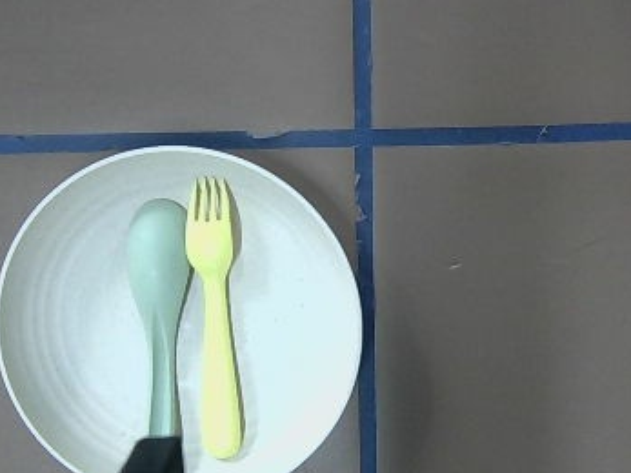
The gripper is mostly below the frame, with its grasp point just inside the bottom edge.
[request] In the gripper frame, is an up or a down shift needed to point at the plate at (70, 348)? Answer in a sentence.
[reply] Go down.
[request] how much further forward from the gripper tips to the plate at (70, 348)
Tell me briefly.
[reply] Roughly 12.1 inches ahead of the tips.
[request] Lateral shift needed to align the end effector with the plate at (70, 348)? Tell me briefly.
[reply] Something like 7.5 inches to the left.
